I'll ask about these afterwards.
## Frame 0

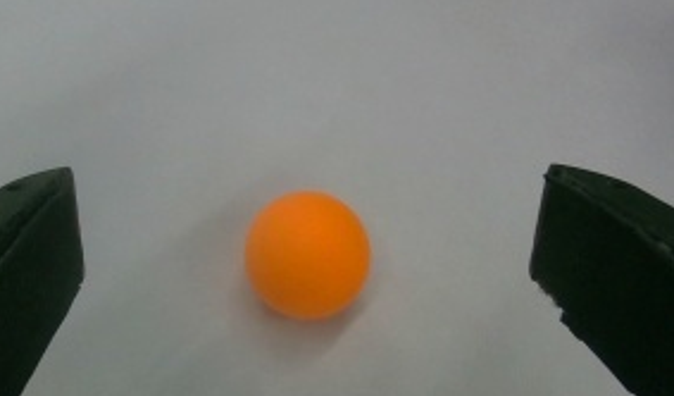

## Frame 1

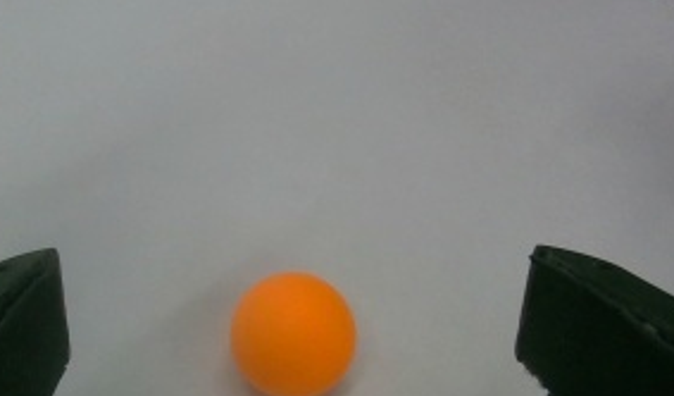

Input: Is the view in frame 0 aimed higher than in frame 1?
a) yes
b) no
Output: b)
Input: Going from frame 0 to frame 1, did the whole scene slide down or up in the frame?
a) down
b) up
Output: a)
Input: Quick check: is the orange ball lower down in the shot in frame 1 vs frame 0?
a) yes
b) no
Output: a)
